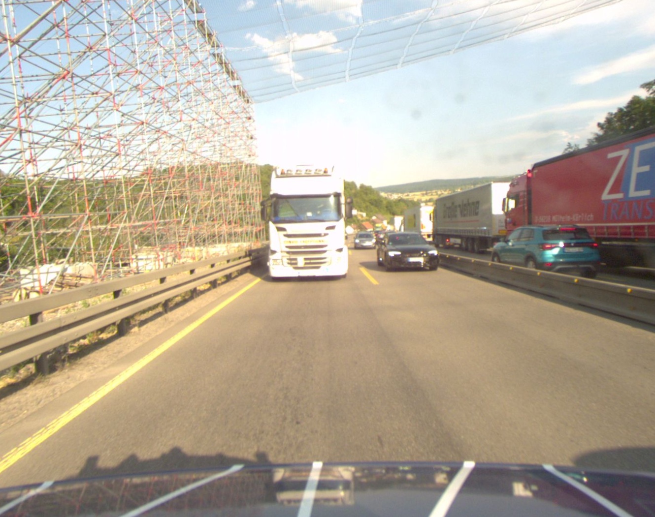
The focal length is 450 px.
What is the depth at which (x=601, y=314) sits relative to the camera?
785cm

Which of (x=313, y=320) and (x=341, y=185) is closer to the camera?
(x=313, y=320)

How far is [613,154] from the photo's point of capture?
13006 millimetres

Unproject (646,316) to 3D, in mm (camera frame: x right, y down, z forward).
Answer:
(4768, 854, 6883)

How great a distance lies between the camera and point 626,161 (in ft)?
40.8

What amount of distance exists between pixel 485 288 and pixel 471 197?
16.5m

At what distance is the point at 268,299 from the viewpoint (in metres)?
11.3

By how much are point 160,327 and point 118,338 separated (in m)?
1.38

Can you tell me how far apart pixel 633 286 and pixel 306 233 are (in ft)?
29.1

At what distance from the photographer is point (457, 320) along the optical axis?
319 inches

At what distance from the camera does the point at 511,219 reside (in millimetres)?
20328

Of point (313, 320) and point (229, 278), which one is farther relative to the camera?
point (229, 278)

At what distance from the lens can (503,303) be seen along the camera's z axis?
31.8 ft

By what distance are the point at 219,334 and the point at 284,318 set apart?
1680 mm

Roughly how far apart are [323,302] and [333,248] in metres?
4.13

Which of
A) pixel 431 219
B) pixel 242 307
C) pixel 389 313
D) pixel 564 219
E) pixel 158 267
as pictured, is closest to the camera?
pixel 389 313

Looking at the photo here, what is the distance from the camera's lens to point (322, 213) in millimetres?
16434

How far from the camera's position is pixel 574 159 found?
15.0 meters

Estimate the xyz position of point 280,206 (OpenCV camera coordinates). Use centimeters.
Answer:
(-165, -182, 1543)

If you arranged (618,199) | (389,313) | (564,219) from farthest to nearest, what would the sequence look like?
(564,219) → (618,199) → (389,313)

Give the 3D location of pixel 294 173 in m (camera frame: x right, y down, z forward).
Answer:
(-1.05, -2.63, 13.74)

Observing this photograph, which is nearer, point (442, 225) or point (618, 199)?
point (618, 199)

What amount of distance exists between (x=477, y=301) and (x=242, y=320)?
522 cm
